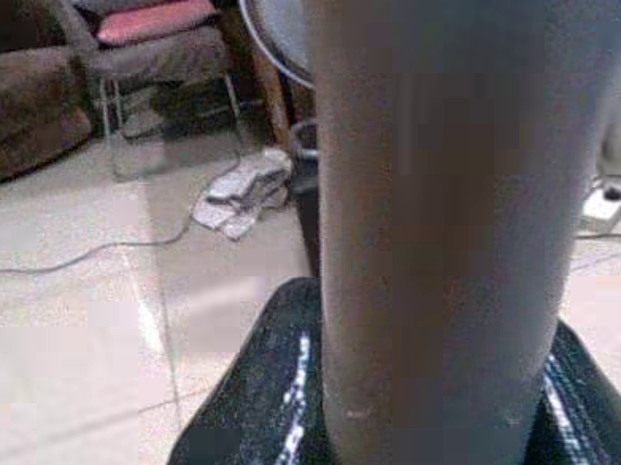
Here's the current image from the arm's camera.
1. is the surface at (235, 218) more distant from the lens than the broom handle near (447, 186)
yep
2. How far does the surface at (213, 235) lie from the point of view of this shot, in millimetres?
That's 1565 mm.
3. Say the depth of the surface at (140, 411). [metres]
Maybe 1.116 m.
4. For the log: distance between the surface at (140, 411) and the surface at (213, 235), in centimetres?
About 54.2 cm, straight-line.
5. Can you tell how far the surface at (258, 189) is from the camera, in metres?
The depth is 1.604 m.
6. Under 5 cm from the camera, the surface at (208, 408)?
nope
